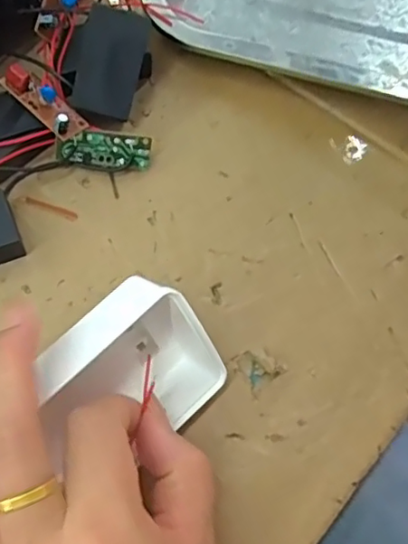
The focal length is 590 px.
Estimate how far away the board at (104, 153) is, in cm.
27.6
